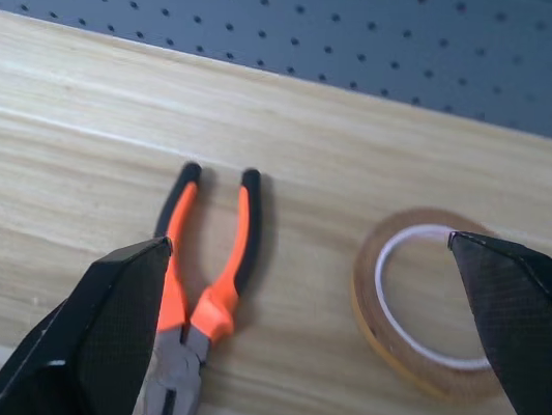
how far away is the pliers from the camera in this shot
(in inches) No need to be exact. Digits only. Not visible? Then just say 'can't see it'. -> 8
